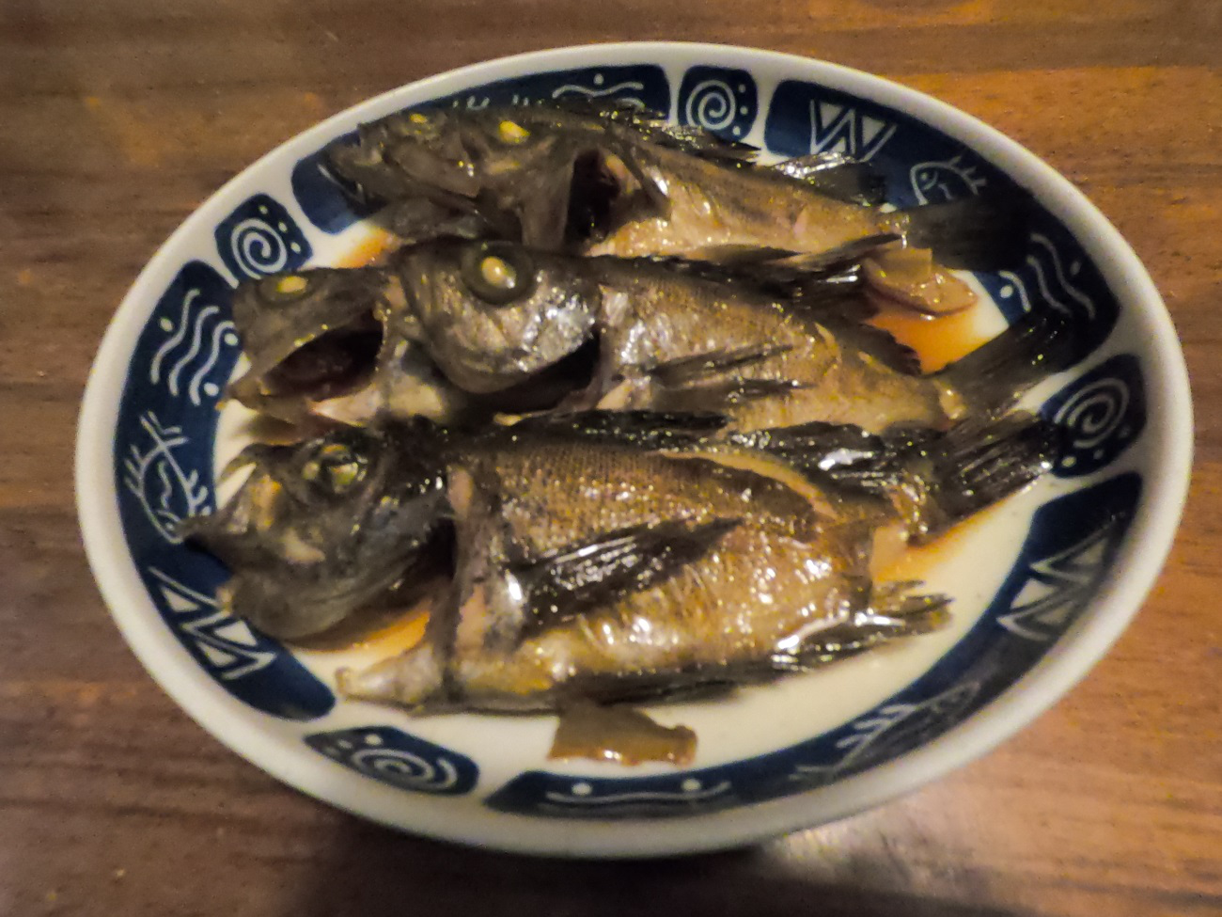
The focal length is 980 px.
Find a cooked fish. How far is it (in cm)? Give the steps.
Position in the image: (631, 331)
Edge pixels: (240, 313), (1058, 362)
Size in pixels = sqrt((1058 - 240)^2 + (362 - 313)^2) = 819 px
Physical size: about 22.2 cm
Depth = focal length * physical size / size in pixels = 980 * 22.2 / 819 = 26.6 cm
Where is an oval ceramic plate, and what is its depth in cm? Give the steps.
Position in the image: (753, 737)
Edge pixels: (86, 532), (1181, 464)
Size in pixels = sqrt((1181 - 86)^2 + (532 - 464)^2) = 1097 px
Physical size: about 26.2 cm
Depth = focal length * physical size / size in pixels = 980 * 26.2 / 1097 = 23.4 cm
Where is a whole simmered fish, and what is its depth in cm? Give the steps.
Position in the image: (404, 509)
Edge pixels: (191, 533), (1046, 441)
Size in pixels = sqrt((1046 - 191)^2 + (533 - 441)^2) = 860 px
Physical size: about 20.8 cm
Depth = focal length * physical size / size in pixels = 980 * 20.8 / 860 = 23.7 cm
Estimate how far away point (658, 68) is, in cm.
34.8
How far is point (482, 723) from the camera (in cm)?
22.5
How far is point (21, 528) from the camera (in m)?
0.273
